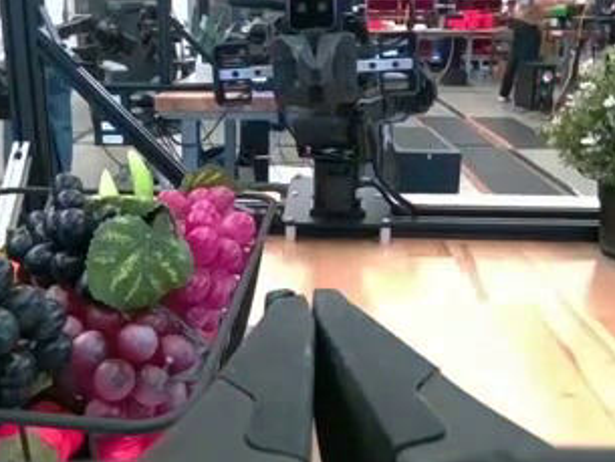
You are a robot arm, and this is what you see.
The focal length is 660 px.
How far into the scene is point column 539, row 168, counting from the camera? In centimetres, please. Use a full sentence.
The camera is separated from point column 539, row 168 by 388.3cm.
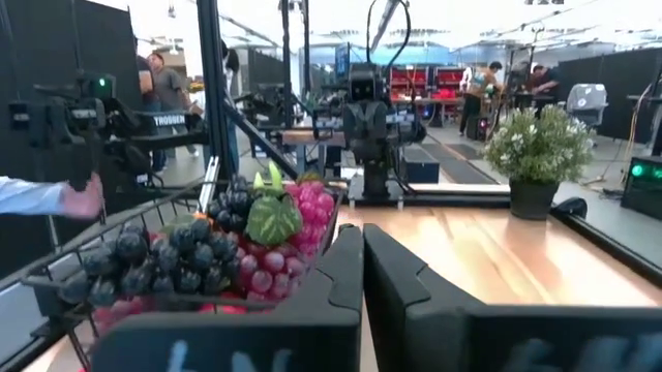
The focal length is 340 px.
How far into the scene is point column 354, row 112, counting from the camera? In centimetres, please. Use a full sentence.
The camera is separated from point column 354, row 112 by 62.8cm.
